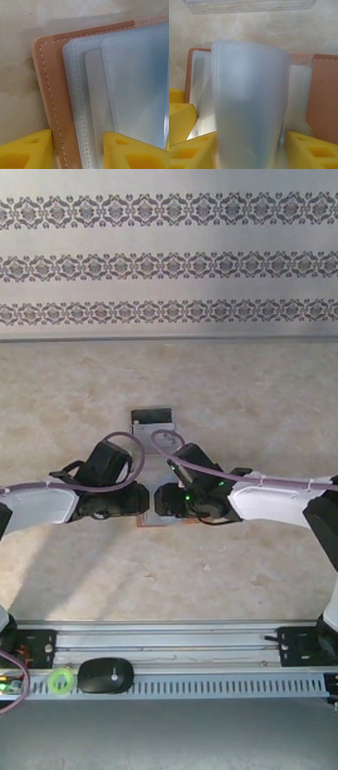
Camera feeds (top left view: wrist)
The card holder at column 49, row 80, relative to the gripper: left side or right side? Confirmed: left.
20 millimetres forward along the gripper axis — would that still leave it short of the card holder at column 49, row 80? no
